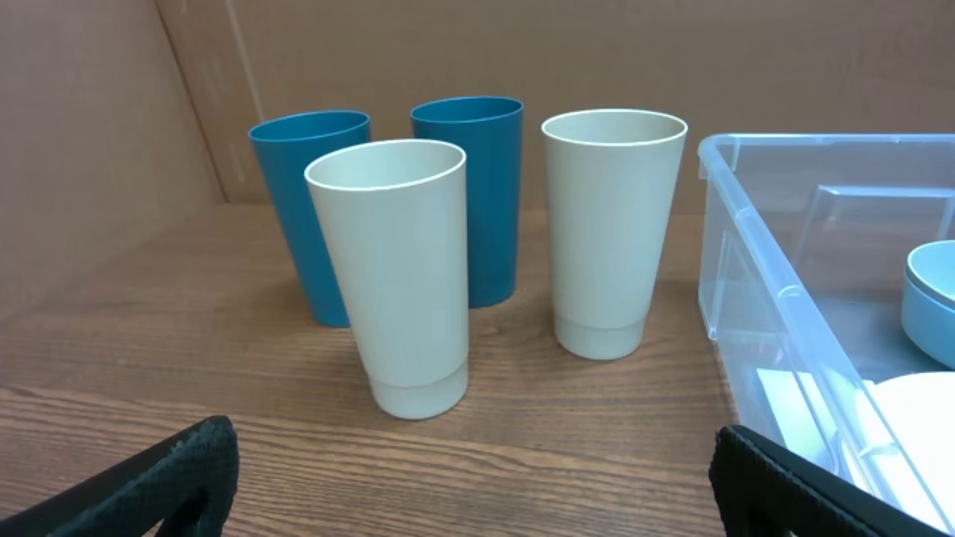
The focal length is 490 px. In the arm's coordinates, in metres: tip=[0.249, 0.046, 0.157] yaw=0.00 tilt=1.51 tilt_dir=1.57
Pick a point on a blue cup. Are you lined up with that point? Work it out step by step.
Blue cup: pixel (445, 124)
Going straight down, the gripper lands: below the image
Gap right in the image ~ -0.025 m
Gap up in the image ~ 0.287 m
Image right, in the arm's axes = (cos(yaw), sin(yaw)) = (cos(0.00), sin(0.00)) = (1.000, 0.000)
Image up, in the arm's axes = (-sin(yaw), cos(yaw)) = (0.000, 1.000)
Move = gap right * image right + gap up * image up = -0.025 * (1.000, 0.000) + 0.287 * (0.000, 1.000) = (-0.025, 0.287) m
New position = tip + move = (0.249, 0.046) + (-0.025, 0.287) = (0.224, 0.333) m
Length of the move = sqrt((-0.025)**2 + 0.287**2) = 0.288 m
Lined up (within 0.02 m)? 0.288 >= 0.02, so no
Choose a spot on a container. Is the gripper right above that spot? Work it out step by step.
Container: pixel (827, 202)
Going straight down, the gripper lands: below the image
Gap right in the image ~ 0.269 m
Gap up in the image ~ 0.288 m
Image right, in the arm's axes = (cos(yaw), sin(yaw)) = (cos(0.00), sin(0.00)) = (1.000, 0.000)
Image up, in the arm's axes = (-sin(yaw), cos(yaw)) = (0.000, 1.000)
Move = gap right * image right + gap up * image up = 0.269 * (1.000, 0.000) + 0.288 * (0.000, 1.000) = (0.269, 0.288) m
New position = tip + move = (0.249, 0.046) + (0.269, 0.288) = (0.518, 0.334) m
Length of the move = sqrt(0.269**2 + 0.288**2) = 0.394 m
Lined up (within 0.02 m)? 0.394 >= 0.02, so no
